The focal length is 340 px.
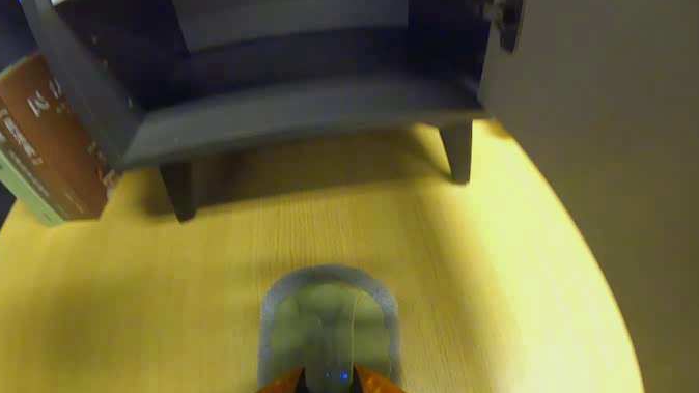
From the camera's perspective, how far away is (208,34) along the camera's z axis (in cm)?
45.7

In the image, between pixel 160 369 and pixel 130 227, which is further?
pixel 130 227

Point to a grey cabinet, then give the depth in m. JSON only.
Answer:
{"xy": [272, 108], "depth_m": 0.293}

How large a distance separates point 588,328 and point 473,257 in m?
0.150

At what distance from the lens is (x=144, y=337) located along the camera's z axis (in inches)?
10.21

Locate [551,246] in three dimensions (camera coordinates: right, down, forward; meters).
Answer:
(0.218, 0.054, 0.317)

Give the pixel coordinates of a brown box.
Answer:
(38, 143)

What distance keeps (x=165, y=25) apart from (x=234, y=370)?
49.7cm

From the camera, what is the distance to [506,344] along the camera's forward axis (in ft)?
0.813

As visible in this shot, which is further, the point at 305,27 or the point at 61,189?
the point at 305,27

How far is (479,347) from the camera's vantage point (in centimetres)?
24.8

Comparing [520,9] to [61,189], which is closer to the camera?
[520,9]

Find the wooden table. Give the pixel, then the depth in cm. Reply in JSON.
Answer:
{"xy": [158, 335], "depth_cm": 26.1}

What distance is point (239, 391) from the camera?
22.8 cm

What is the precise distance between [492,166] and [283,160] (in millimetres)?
261

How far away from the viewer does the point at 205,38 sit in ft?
1.512

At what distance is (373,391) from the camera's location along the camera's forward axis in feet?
0.356

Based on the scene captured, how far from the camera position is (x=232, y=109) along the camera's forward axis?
298 millimetres

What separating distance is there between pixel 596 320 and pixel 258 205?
38.9 cm

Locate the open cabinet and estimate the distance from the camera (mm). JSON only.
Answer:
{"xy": [272, 45], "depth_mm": 441}

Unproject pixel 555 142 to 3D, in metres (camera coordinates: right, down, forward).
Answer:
(0.132, -0.043, 0.188)
